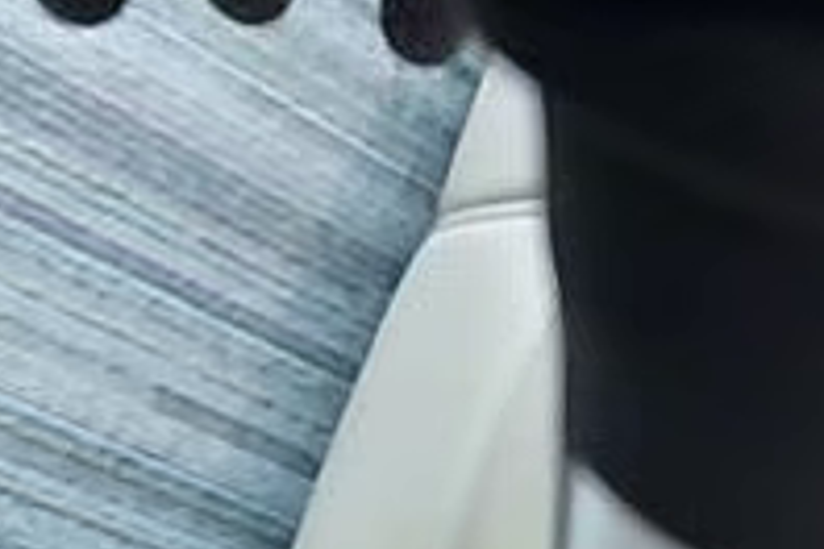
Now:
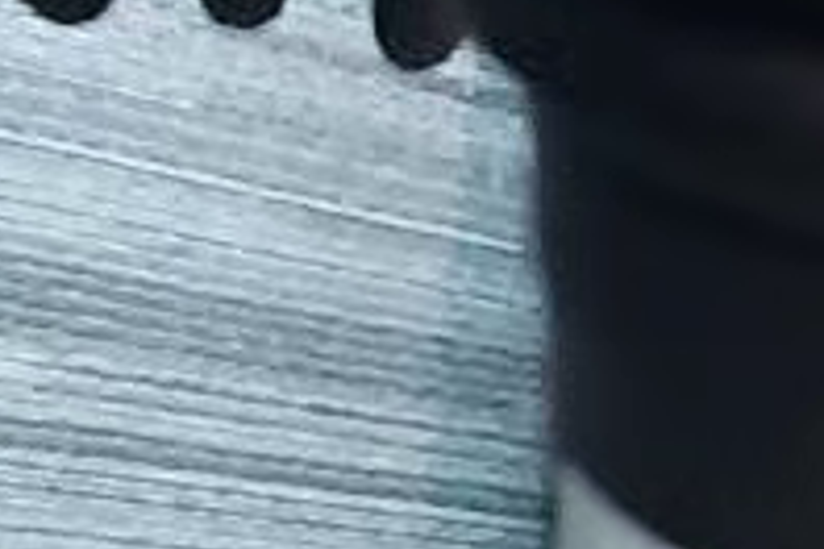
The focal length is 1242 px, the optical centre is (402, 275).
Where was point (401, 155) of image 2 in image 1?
[338, 71]
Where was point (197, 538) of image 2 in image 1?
[82, 309]
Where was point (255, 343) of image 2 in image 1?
[174, 177]
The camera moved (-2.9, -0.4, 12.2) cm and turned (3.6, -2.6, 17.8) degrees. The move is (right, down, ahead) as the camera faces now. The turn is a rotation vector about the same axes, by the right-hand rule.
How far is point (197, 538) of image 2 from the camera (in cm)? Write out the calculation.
Same point in image 1: (82, 309)
Lens distortion: small
Without the rotation = (82, 309) rotated by (-3.6, 2.6, -17.8) degrees = (176, 473)
Shift in y = 473 − 538 = -65 px
Pixels from centre = 473 − 275 = 198 px
Depth = (focal length × move down − pixels from centre × move ahead) ÷ shift = (1242 × (-0.4) − 198 × 12.2) ÷ (-65) = (-496.8 − 2415.6) ÷ (-65) = -2912.4 ÷ (-65) = 44.8 cm
